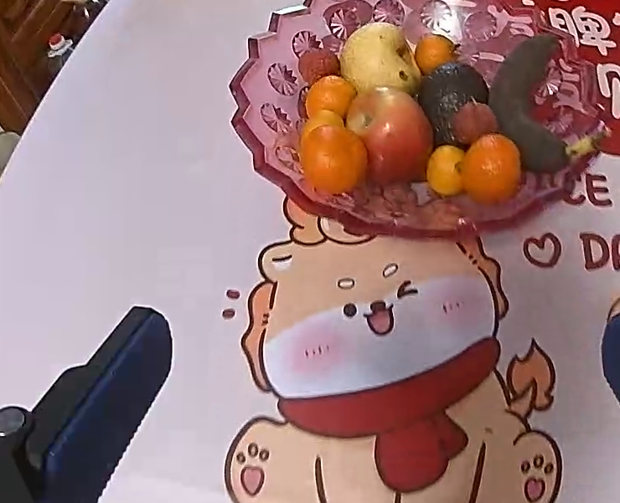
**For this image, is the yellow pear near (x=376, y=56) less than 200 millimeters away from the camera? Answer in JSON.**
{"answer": false}

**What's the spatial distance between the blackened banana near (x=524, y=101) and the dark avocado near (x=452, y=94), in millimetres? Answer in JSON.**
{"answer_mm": 55}

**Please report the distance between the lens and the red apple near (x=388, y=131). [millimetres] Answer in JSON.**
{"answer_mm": 338}

